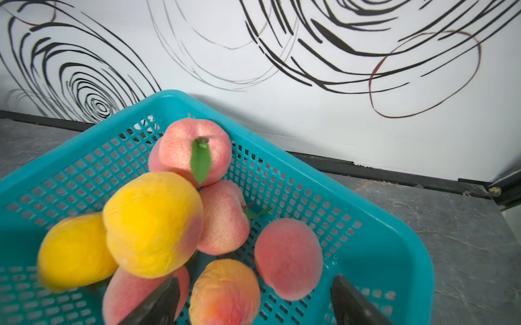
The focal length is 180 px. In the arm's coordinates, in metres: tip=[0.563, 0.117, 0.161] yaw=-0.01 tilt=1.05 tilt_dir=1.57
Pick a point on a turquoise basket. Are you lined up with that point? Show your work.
Turquoise basket: pixel (373, 249)
Spot straight below the gripper: (256, 277)
Offset right in the image ≈ 0.114 m
Offset up in the image ≈ 0.022 m
Image right, in the arm's axes = (cos(yaw), sin(yaw)) = (cos(-0.01), sin(-0.01)) = (1.000, -0.010)
Image up, in the arm's axes = (-sin(yaw), cos(yaw)) = (0.010, 1.000)
Move = offset right × image right + offset up × image up = 0.114 × (1.000, -0.010) + 0.022 × (0.010, 1.000) = (0.114, 0.021) m
Goal = tip + move = (0.563, 0.117) + (0.114, 0.021) = (0.677, 0.138) m
Length of the move = √(0.114² + 0.021²) = 0.116 m
Lined up (within 0.02 m)? 0.116 ≥ 0.02, so no
